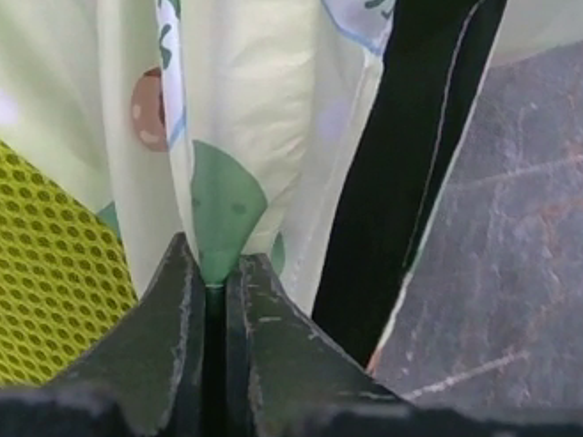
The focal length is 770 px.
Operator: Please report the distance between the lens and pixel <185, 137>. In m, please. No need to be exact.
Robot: 0.12
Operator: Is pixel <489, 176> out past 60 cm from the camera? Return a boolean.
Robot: False
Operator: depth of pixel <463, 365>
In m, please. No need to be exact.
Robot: 0.35
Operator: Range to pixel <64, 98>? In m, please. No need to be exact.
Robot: 0.17
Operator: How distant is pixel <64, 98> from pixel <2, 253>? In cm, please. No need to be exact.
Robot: 4
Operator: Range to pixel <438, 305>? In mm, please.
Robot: 357
